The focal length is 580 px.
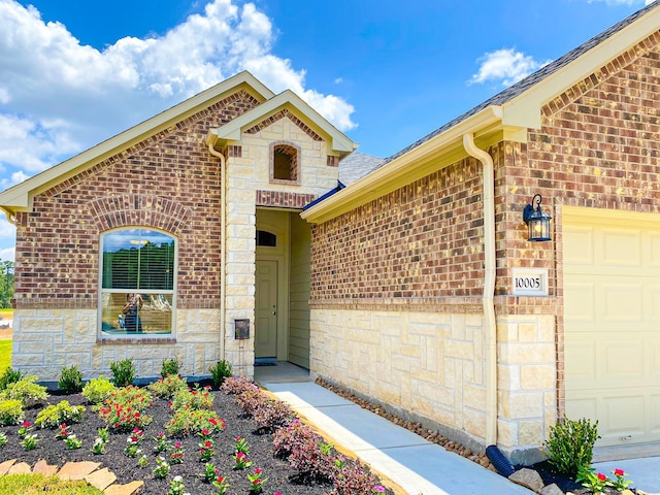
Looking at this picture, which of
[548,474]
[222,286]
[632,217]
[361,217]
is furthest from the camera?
[222,286]

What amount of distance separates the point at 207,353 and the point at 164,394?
233 cm

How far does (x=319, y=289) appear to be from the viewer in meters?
10.9

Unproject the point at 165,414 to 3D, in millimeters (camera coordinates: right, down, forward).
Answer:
(-2117, 2144, 7422)

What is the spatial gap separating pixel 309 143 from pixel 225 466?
7.11m

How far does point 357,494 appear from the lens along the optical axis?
4.19m

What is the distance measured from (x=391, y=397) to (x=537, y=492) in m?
3.04

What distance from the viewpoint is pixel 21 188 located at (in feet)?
32.5

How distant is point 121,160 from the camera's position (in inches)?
419

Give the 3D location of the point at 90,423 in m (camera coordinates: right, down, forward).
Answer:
(-2.89, 2.12, 6.96)

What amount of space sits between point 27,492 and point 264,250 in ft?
30.2

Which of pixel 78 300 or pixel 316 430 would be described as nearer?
pixel 316 430

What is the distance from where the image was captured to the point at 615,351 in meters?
6.26

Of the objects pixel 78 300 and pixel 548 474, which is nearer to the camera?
pixel 548 474

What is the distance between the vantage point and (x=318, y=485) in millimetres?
4793

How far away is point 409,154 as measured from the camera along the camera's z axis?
6.62 m

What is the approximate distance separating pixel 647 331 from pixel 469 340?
211cm

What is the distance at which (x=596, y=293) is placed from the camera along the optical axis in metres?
6.23

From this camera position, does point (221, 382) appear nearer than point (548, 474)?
No

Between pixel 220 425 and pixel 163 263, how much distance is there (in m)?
5.01

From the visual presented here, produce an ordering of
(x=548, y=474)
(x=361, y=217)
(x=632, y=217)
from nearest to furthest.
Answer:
(x=548, y=474)
(x=632, y=217)
(x=361, y=217)

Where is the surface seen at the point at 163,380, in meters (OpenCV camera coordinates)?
(-2.64, 2.10, 9.13)

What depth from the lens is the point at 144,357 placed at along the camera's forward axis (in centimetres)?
1048
